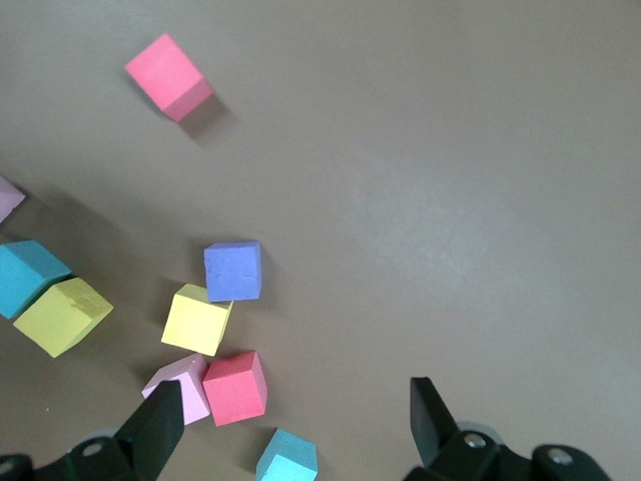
[request] To separate the yellow block at (70, 310) from the gripper, is it good advice to move the yellow block at (70, 310) toward the camera image's left?
[reply] yes
[request] If motion from the pink block at (161, 69)'s position to the sky blue block at (30, 270)'s position continued one more equal step, would it end up to the left or right of the sky blue block at (30, 270)?
[reply] left
[request] Of two statements, 'the yellow block at (70, 310) is left of the centre' and 'the yellow block at (70, 310) is right of the centre', which is false, the second or the first?
[reply] the second
[request] If the photo is cropped starting at the upper edge, would the sky blue block at (30, 270) be removed before the pink block at (161, 69)?
[reply] no
[request] Which way should the gripper drift, right or left, to bump into the sky blue block at (30, 270)?
[reply] left
[request] Going by the picture, should the pink block at (161, 69) be shifted left or right to make it less off-centre?
[reply] right
